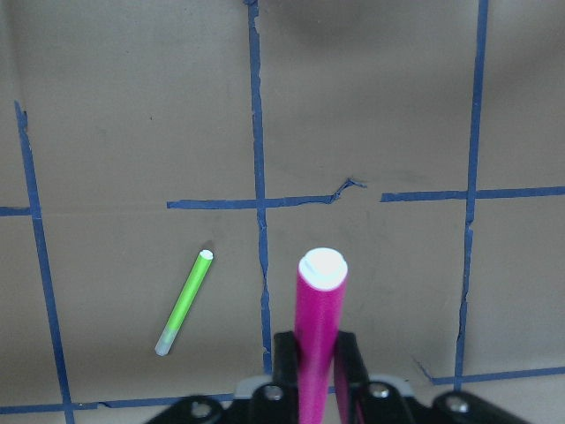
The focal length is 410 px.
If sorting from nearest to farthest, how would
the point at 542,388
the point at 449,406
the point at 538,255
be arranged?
the point at 449,406 < the point at 538,255 < the point at 542,388

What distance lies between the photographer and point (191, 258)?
45.6 cm

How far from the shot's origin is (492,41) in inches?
16.98

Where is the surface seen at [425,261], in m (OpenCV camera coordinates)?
(0.161, 0.061, 0.478)

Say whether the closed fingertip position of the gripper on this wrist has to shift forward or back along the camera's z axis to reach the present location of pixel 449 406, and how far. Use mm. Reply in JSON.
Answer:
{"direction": "back", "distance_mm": 54}

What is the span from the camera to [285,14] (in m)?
0.41

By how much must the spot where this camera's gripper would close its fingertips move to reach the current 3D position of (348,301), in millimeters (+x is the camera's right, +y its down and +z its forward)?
(61, 49, 322)

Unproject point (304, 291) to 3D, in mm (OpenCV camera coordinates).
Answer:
(5, 26, 129)

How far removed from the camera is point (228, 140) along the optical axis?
0.43 m

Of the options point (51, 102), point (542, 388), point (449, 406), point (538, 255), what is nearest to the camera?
point (449, 406)

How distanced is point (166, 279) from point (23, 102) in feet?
0.76

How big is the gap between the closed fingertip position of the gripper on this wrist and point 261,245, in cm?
30.3

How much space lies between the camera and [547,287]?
19.53 inches

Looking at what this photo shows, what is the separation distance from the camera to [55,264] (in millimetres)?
446

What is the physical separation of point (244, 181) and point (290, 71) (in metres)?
0.12

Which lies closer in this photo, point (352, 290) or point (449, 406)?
point (449, 406)

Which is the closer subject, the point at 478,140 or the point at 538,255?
the point at 478,140

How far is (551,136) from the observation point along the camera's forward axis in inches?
18.00

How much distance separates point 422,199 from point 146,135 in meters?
0.31

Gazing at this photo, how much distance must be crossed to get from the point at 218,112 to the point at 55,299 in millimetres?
277

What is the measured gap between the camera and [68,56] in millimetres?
404

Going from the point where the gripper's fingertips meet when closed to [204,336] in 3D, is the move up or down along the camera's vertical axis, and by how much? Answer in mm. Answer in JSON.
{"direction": "down", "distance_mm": 88}

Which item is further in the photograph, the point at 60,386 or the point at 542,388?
the point at 542,388

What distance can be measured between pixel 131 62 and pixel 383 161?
28.1 centimetres

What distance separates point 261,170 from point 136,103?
14.5 cm

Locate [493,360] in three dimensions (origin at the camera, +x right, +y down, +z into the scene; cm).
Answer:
(26.0, 19.1, 51.2)

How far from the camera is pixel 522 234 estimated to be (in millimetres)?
479
